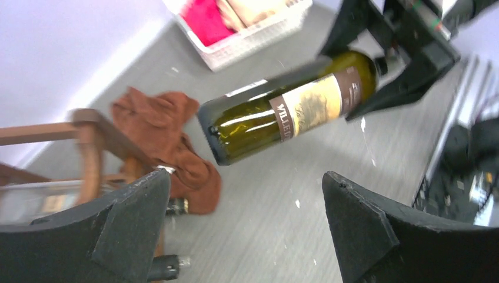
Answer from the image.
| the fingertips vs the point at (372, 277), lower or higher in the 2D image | higher |
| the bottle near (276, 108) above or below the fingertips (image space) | above |
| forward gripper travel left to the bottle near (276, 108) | 105mm |
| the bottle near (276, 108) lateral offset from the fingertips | right by 29mm |
